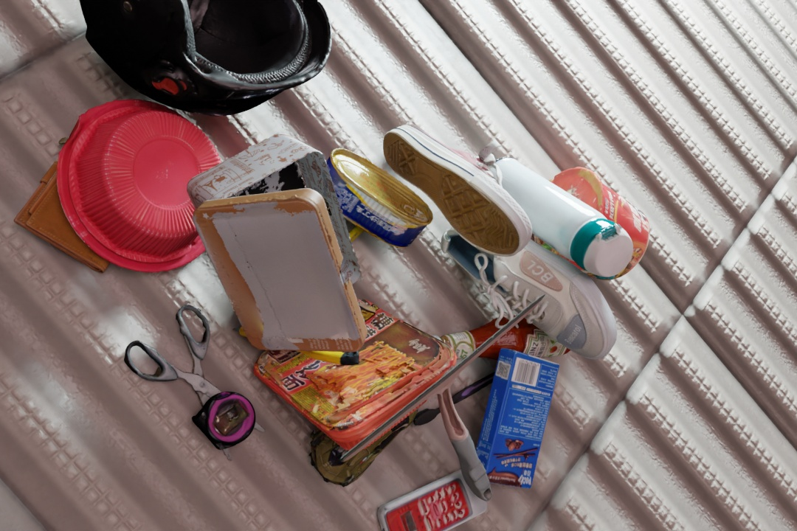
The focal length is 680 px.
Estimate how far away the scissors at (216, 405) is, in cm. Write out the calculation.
Edges: (177, 310), (263, 430)
Actual size across the line of sight ≈ 16.0 cm
Apparent size = sqrt((263 - 177)^2 + (430 - 310)^2) = 148 px
Distance from the camera = focal length * actual size / apparent size = 680 * 16.0 / 148 = 73.5 cm
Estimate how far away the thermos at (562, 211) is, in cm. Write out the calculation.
Edges: (491, 167), (631, 260)
Actual size across the line of sight ≈ 20.7 cm
Apparent size = sqrt((631 - 491)^2 + (260 - 167)^2) = 168 px
Distance from the camera = focal length * actual size / apparent size = 680 * 20.7 / 168 = 83.8 cm
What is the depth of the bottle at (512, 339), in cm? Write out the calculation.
Edges: (441, 337), (568, 351)
Actual size across the line of sight ≈ 16.0 cm
Apparent size = sqrt((568 - 441)^2 + (351 - 337)^2) = 128 px
Distance from the camera = focal length * actual size / apparent size = 680 * 16.0 / 128 = 85.0 cm
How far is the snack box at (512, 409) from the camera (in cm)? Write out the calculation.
Edges: (531, 355), (500, 484)
Actual size across the line of sight ≈ 15.9 cm
Apparent size = sqrt((531 - 500)^2 + (484 - 355)^2) = 133 px
Distance from the camera = focal length * actual size / apparent size = 680 * 15.9 / 133 = 81.3 cm
